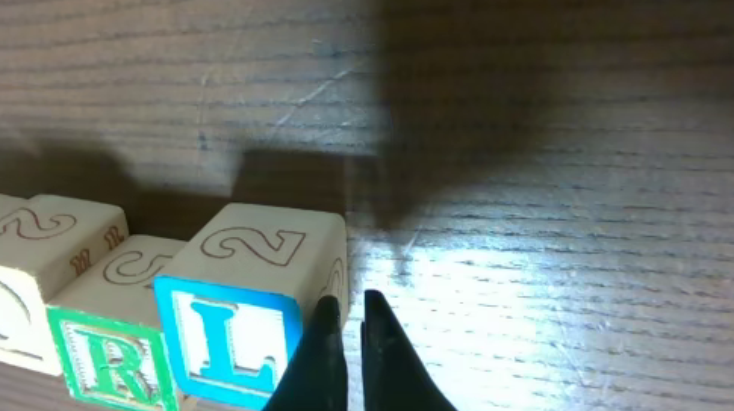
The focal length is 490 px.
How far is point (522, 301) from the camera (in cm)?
10.6
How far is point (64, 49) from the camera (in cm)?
11.5
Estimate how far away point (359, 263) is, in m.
0.11
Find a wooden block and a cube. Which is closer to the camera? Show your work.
Wooden block: at (239, 287), depth ~ 8.7 cm
Cube: at (37, 247), depth ~ 11.0 cm
Depths: 8.7 < 11.0
Answer: wooden block
